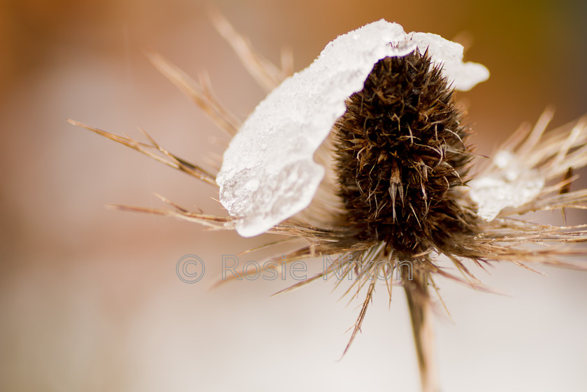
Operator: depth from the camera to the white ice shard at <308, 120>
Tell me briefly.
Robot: 5.8 cm or so.
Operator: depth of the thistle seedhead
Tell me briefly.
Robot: 7.3 cm or so.
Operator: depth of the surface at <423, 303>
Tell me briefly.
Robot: 7.9 cm or so.
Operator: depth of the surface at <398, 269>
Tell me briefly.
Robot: 7.7 cm or so.
